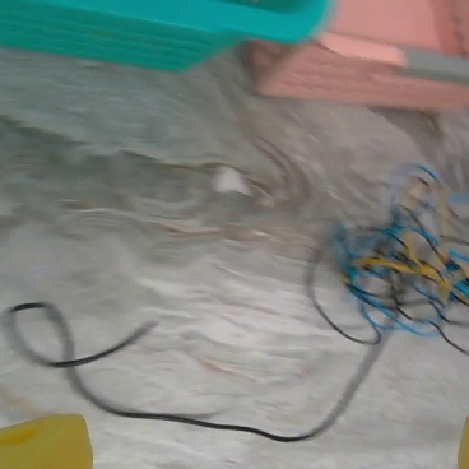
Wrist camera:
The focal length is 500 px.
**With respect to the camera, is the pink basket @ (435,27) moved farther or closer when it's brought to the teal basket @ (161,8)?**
closer

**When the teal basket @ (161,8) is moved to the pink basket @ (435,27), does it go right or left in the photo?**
right

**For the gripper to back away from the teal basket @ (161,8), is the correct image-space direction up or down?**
down

